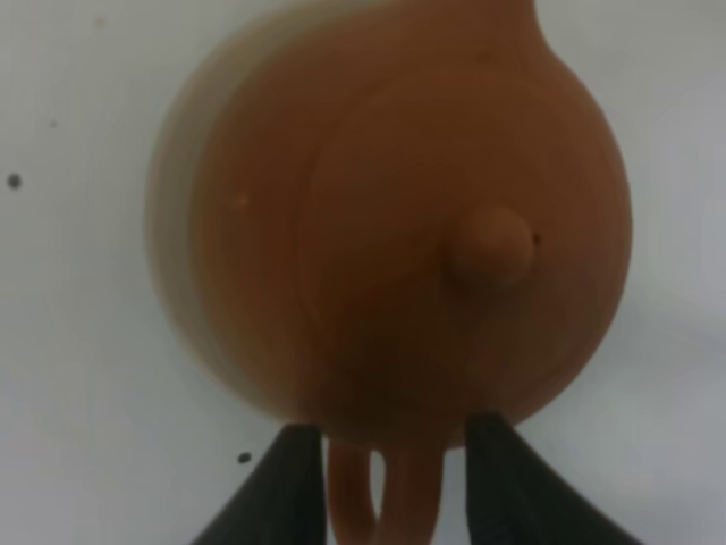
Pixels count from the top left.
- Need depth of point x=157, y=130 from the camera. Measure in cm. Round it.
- I'd estimate 16 centimeters.
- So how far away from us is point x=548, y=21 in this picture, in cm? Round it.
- Estimated at 18 centimeters.
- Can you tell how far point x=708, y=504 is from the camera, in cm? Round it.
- Maybe 22 centimeters.
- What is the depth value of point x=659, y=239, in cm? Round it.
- Maybe 20 centimeters.
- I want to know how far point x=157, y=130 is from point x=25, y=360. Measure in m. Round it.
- Around 0.06 meters.
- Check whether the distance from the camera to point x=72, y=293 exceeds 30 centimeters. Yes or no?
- No
